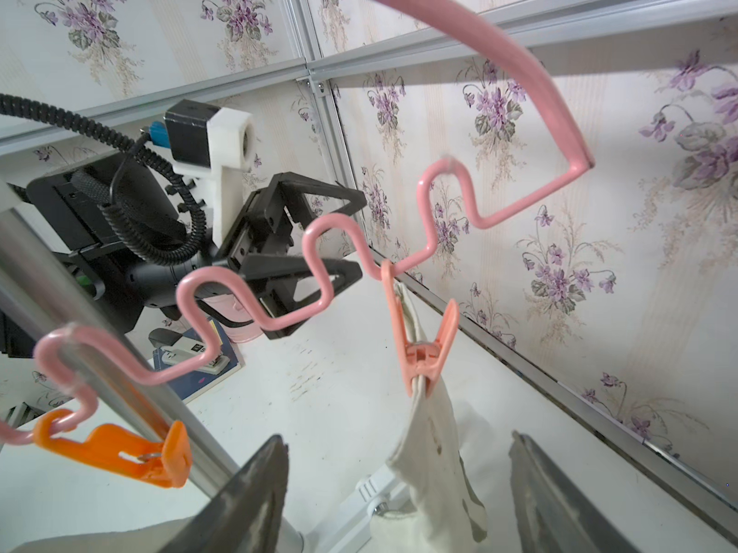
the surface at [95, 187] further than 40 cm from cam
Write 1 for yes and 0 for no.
0
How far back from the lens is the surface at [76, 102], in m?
0.530 m
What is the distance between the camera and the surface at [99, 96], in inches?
21.2 in
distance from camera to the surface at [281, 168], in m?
0.712 m
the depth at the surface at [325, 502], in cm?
36.2 cm
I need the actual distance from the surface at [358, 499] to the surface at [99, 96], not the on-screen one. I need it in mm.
680 mm
